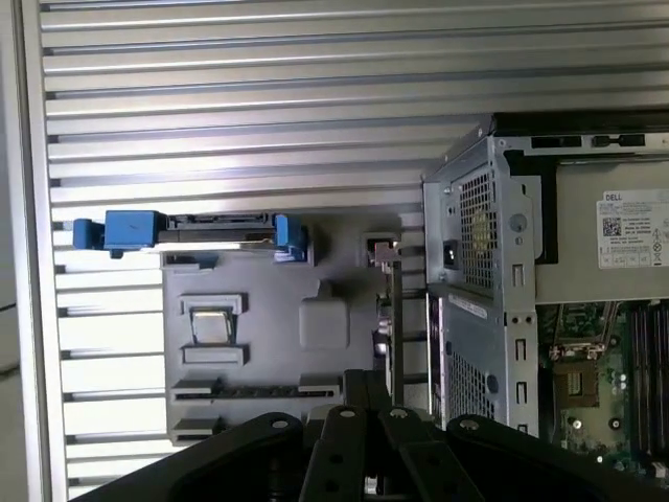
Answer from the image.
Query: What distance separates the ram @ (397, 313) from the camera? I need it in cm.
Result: 31.6 centimeters
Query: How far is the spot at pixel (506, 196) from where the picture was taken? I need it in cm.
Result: 20.9 centimeters
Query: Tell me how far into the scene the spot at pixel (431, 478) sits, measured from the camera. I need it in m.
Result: 0.080 meters
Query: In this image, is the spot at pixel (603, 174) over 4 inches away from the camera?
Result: yes
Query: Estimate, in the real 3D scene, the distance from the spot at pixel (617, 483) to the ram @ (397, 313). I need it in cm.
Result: 23.6 centimeters
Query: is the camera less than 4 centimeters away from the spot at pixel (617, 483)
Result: no
